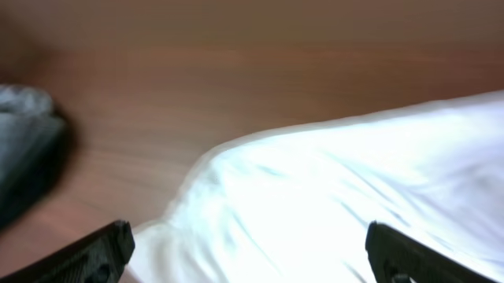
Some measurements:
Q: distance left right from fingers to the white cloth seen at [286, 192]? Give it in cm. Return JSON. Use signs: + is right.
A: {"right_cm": 4.1}
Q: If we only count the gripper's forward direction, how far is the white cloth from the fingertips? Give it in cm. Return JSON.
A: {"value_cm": 17.4}
